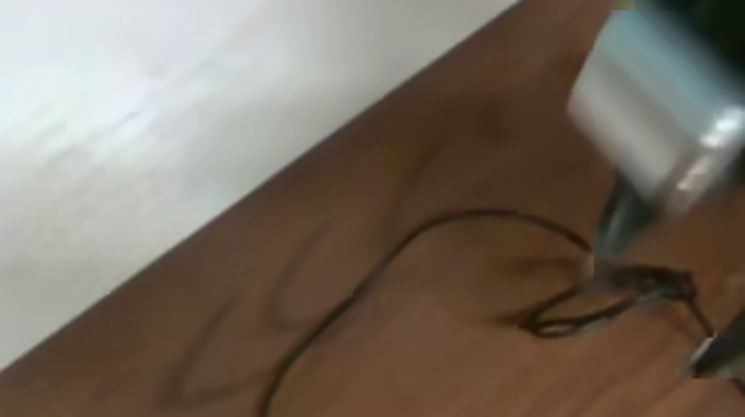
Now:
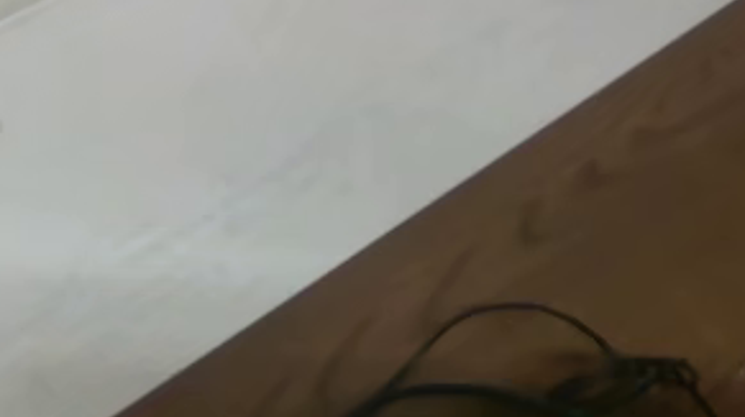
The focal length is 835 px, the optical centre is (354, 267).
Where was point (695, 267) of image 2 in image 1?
hidden
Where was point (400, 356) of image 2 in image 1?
[359, 270]
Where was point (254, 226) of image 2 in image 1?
[188, 125]
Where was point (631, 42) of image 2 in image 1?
out of view
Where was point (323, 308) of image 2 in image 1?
[271, 216]
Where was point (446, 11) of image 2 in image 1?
out of view
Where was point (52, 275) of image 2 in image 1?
out of view
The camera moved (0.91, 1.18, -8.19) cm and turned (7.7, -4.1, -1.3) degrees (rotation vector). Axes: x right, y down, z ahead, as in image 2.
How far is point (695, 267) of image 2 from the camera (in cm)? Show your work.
Same point in image 1: hidden, so can't triangulate
Depth by eye ≈ 71.0 cm
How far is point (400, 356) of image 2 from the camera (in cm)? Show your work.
Same point in image 1: (359, 270)
Lens distortion: small
Corrected for the turn = (359, 270) rotated by (-7.7, 4.1, 1.3) degrees = (418, 384)
Disparity in y = 384 − 356 = 28 px
Pixels from centre = 384 − 267 = 117 px
Depth = (focal length × move down − pixels from centre × move ahead) / disparity = (835 × 1.18 − 117 × (-8.19)) / 28 = (985.3 − (-958.23)) / 28 = 1943.53 / 28 = 69.4 cm
